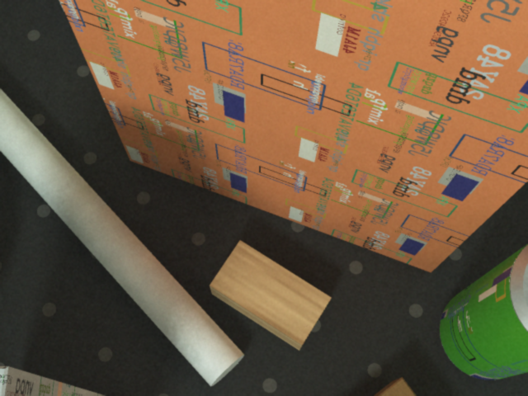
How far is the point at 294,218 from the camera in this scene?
1.478 ft

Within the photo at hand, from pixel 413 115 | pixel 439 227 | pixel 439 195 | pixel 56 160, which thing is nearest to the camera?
pixel 413 115

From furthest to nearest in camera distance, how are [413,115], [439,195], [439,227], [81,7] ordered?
[439,227]
[439,195]
[81,7]
[413,115]

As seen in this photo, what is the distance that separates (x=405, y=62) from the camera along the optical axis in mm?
245

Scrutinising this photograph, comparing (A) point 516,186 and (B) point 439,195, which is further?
(B) point 439,195

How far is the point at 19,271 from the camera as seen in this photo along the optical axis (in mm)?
447

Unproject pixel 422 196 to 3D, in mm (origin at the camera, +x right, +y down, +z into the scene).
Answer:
(72, -1, 345)

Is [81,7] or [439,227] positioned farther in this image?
[439,227]

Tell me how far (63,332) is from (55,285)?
0.093 feet

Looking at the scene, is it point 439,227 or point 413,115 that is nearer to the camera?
point 413,115

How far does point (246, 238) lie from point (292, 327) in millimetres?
68

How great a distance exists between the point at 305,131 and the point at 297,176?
2.29 inches

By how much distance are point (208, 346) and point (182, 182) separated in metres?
0.107

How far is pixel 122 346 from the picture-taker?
43.4 centimetres

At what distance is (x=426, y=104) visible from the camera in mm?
265

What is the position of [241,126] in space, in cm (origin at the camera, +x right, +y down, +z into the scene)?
(-1.0, -3.3, 34.9)

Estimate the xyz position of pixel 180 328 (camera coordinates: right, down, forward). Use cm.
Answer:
(-4.6, 7.1, 41.4)

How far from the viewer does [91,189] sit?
44.5 cm

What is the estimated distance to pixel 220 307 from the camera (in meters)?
0.442

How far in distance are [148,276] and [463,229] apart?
172 mm

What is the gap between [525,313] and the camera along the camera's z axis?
310 mm

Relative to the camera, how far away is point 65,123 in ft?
1.562

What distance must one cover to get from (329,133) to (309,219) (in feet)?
0.422
